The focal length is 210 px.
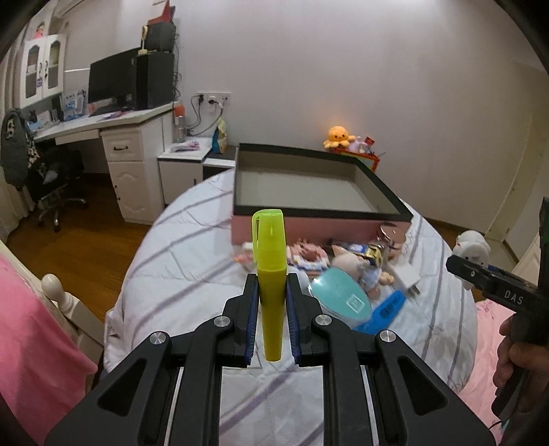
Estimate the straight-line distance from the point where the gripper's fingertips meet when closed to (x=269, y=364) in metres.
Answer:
0.09

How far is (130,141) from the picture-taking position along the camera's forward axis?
87.6 cm

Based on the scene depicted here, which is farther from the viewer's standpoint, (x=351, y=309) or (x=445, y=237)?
(x=445, y=237)

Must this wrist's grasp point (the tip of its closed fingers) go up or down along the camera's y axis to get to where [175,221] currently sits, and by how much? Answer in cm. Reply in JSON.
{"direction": "up", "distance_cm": 4.1}

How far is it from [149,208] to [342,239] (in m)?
1.23

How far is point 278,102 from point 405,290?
1.36 m

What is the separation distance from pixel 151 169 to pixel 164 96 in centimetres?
49.6

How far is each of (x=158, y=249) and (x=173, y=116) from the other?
4.222 feet

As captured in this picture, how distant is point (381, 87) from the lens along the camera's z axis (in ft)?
3.58

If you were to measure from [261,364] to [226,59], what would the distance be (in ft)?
4.96

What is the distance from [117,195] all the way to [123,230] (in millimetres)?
240

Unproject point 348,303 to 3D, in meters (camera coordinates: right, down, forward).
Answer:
(0.075, 0.074, 0.181)

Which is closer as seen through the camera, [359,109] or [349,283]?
[349,283]

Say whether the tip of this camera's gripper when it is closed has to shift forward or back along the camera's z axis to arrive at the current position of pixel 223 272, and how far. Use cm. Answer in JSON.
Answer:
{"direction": "forward", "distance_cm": 9.7}

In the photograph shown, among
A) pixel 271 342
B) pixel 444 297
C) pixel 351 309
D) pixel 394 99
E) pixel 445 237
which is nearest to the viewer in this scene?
pixel 271 342

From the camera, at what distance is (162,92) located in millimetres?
1002

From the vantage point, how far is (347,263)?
22.6cm

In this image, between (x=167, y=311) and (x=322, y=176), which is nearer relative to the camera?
(x=167, y=311)

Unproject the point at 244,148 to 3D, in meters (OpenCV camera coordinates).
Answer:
(-0.051, -0.159, 0.414)

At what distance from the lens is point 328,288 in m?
0.19

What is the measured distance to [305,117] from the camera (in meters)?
1.29

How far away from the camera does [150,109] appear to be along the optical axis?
924 mm

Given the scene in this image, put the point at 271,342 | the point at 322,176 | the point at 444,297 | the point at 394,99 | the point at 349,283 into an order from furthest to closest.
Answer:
the point at 394,99 > the point at 322,176 > the point at 444,297 > the point at 349,283 > the point at 271,342

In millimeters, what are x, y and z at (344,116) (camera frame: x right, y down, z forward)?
(519, -757, 1260)

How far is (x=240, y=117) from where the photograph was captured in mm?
1306

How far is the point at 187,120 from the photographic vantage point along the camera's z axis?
4.229ft

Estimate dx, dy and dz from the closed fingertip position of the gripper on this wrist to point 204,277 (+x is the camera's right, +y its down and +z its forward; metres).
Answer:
(-0.070, 0.022, 0.088)
